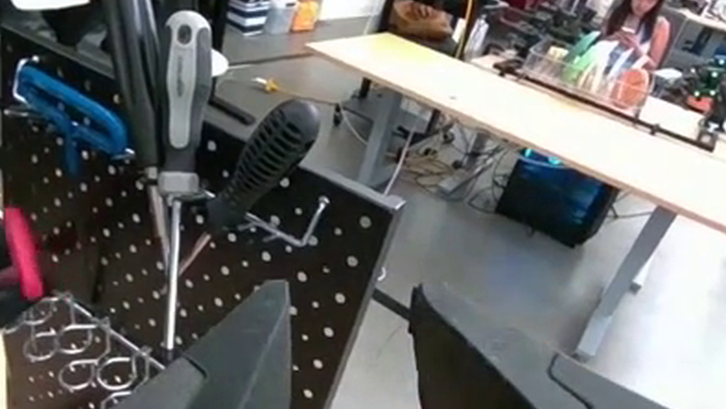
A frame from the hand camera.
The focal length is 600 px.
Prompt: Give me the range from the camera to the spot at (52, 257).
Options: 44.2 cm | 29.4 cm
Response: 44.2 cm

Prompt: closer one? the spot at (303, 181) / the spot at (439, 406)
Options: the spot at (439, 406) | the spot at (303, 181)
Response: the spot at (439, 406)

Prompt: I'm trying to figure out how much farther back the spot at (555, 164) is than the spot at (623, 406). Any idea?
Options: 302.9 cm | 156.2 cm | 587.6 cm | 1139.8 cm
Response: 302.9 cm

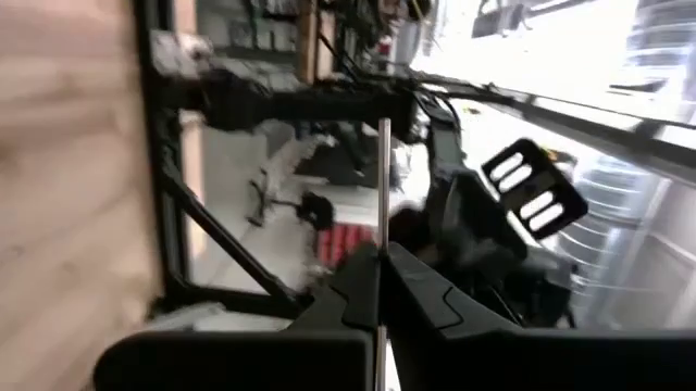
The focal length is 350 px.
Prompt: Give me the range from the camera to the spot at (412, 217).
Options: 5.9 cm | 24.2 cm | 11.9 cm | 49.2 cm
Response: 24.2 cm

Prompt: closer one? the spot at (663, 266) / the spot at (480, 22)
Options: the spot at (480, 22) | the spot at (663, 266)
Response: the spot at (663, 266)

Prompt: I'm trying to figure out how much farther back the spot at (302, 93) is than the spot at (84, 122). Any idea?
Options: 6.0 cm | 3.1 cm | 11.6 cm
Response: 11.6 cm

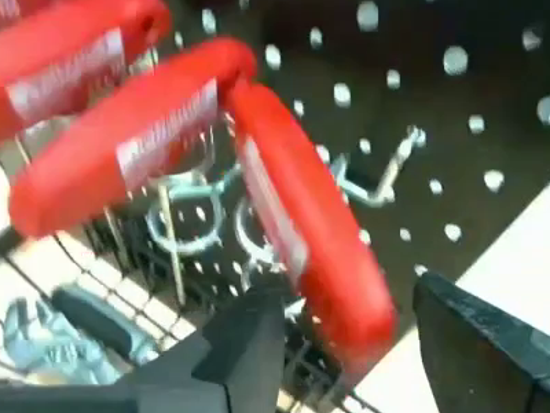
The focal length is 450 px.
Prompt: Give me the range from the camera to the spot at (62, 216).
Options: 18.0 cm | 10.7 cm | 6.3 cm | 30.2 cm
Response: 10.7 cm

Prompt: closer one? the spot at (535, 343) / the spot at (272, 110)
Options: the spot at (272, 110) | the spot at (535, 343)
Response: the spot at (535, 343)

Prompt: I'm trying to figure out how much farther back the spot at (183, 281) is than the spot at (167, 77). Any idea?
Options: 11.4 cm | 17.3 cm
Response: 17.3 cm

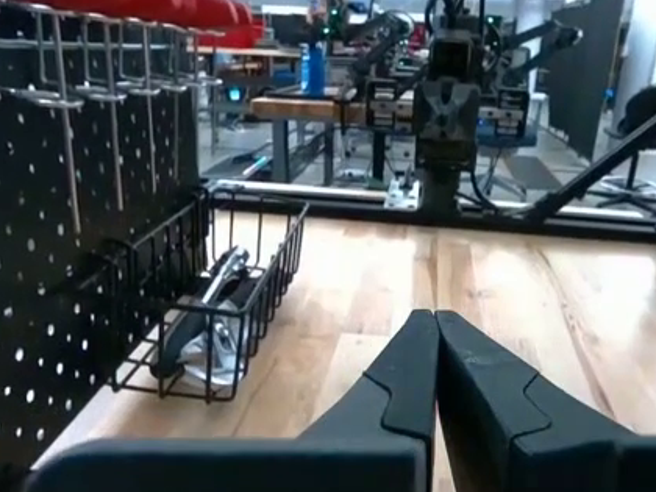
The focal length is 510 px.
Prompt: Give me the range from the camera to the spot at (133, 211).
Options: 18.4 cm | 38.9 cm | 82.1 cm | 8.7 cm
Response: 38.9 cm

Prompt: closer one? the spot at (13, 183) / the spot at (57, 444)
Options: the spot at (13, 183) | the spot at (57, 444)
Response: the spot at (13, 183)

